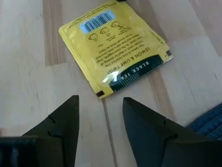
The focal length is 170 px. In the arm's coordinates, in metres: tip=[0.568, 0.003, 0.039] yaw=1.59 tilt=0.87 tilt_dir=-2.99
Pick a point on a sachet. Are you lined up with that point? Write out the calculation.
Sachet: at (115, 46)
Going straight down, the gripper lands at: (104, 109)
Gap right in the image ≈ 0.011 m
Gap up in the image ≈ 0.046 m
Image right, in the arm's axes = (cos(yaw), sin(yaw)) = (cos(1.59), sin(1.59)) = (-0.019, 1.000)
Image up, in the arm's axes = (-sin(yaw), cos(yaw)) = (-1.000, -0.019)
Move = gap right × image right + gap up × image up = 0.011 × (-0.019, 1.000) + 0.046 × (-1.000, -0.019) = (-0.046, 0.010) m
Goal = tip + move = (0.568, 0.003) + (-0.046, 0.010) = (0.522, 0.013) m
Length of the move = √((-0.046)² + 0.010²) = 0.047 m
Lined up (within 0.02 m)? 0.047 ≥ 0.02, so no
